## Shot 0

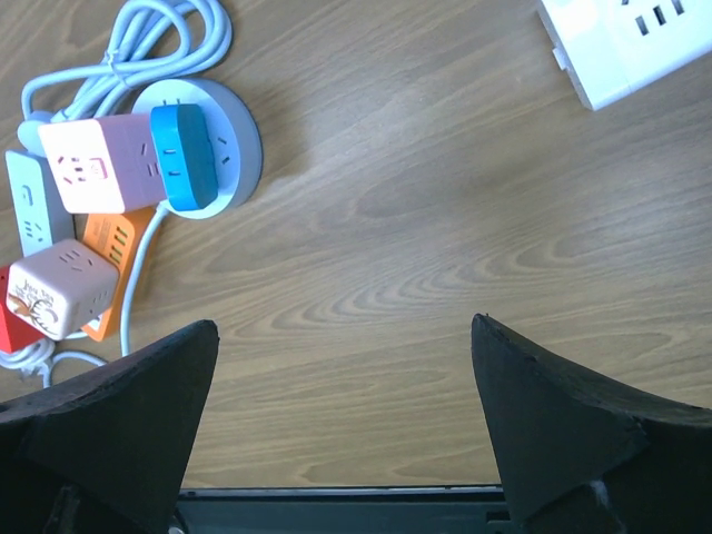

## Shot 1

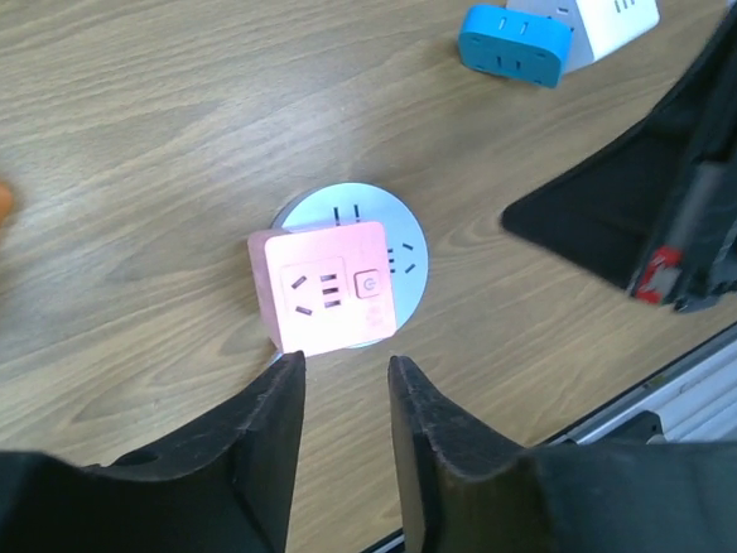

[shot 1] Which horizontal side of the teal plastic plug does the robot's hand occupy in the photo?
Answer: Left.
